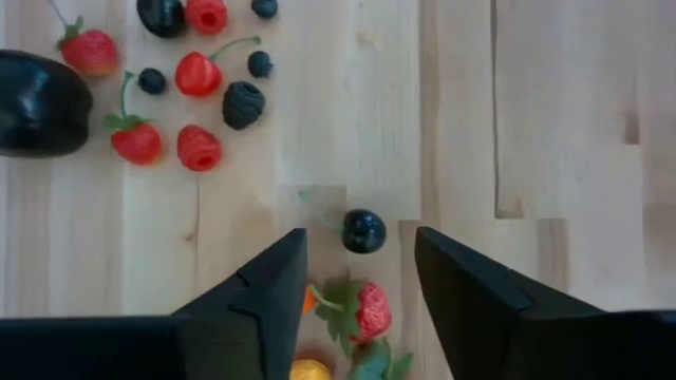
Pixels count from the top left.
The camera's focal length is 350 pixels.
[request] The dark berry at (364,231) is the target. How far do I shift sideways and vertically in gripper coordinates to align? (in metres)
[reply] right: 0.004 metres and down: 0.030 metres
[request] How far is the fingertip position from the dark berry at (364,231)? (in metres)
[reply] 0.075 metres
